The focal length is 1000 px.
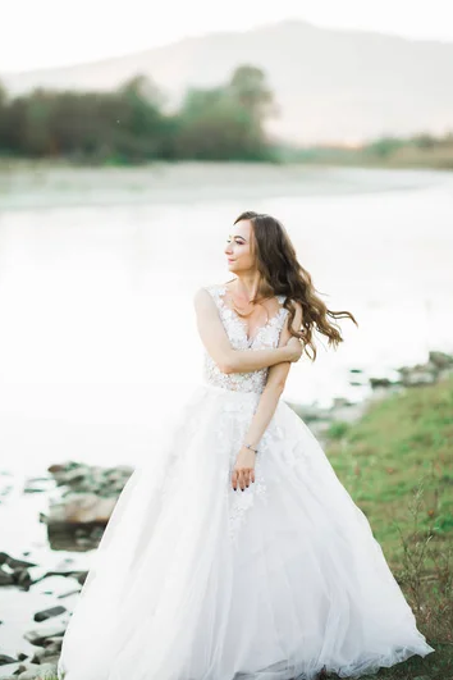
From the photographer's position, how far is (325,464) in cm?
449

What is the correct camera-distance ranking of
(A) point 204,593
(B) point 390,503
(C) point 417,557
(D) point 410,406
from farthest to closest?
(D) point 410,406, (B) point 390,503, (C) point 417,557, (A) point 204,593

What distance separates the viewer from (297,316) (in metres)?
4.50

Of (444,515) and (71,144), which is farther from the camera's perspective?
(71,144)

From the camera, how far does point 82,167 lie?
1180 inches

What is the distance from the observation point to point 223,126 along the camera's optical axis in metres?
33.5

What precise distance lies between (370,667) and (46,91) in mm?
27451

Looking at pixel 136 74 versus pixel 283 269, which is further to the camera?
pixel 136 74

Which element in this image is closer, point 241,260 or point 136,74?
point 241,260

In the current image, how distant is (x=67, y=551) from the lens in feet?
25.0

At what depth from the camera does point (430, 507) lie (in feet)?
24.1

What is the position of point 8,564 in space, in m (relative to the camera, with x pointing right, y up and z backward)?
(-1.59, -1.63, -7.27)

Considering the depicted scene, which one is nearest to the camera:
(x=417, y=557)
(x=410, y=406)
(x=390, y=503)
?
(x=417, y=557)

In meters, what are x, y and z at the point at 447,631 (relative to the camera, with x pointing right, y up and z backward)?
(1.02, -1.35, -4.63)

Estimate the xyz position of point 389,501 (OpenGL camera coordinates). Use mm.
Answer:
(1284, -1269, -7888)

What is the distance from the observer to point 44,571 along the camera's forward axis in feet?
23.5

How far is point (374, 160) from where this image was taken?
33206 mm

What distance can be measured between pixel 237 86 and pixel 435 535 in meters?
29.8

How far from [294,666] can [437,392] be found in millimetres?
7445

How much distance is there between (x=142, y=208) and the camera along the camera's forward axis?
34480mm

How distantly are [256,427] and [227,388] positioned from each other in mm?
257

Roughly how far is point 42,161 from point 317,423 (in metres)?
19.9

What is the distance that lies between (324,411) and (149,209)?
24227 millimetres
